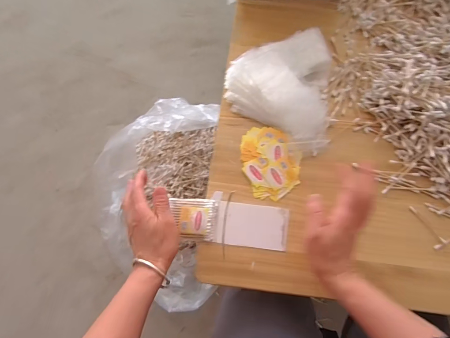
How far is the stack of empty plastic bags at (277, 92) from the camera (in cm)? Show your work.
Edges: (305, 30), (305, 155)
True size ~ 19.7 cm
Size in the image = 155 - 30 = 125 px
Focal length ~ 300 px
Depth = focal length * true size / size in the image = 300 * 19.7 / 125 = 47.3 cm
